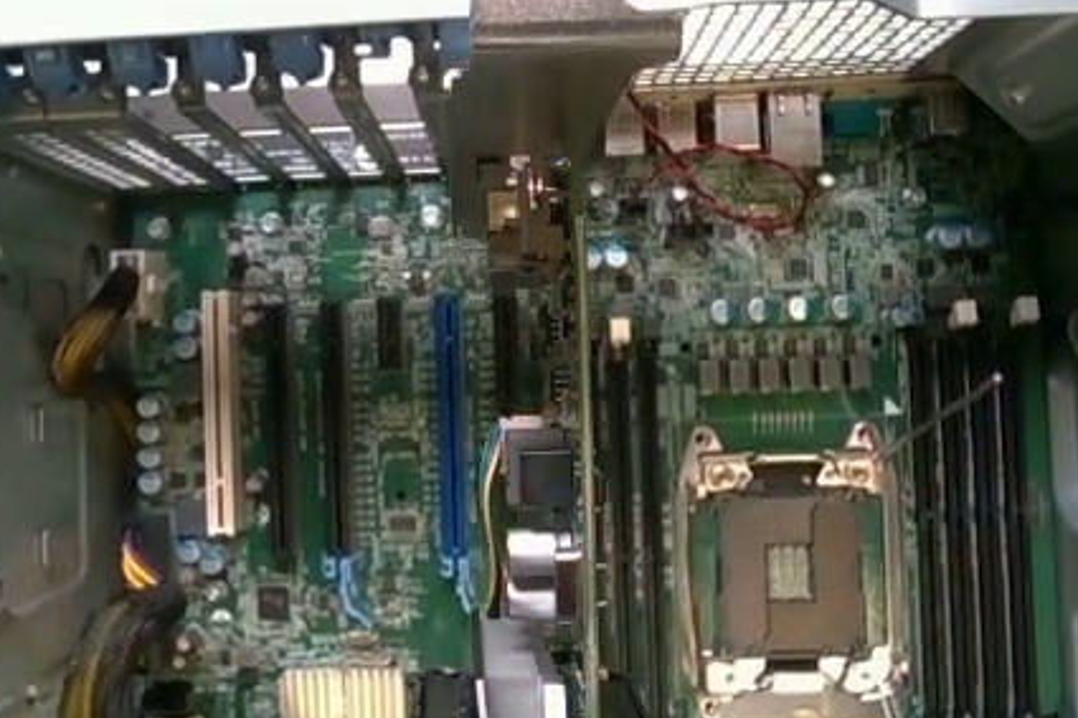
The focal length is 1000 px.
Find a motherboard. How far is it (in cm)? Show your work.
Pixel: (812, 402)
Edge pixels: (134, 500), (1046, 475)
Span in the image = sqrt((1046 - 134)**2 + (500 - 475)**2) = 912 px
Real span ~ 32.3 cm
Distance = focal length * real span / span in the image = 1000 * 32.3 / 912 = 35.4 cm
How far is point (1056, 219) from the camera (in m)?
0.33
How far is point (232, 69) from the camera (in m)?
0.25
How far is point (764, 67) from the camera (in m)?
0.30
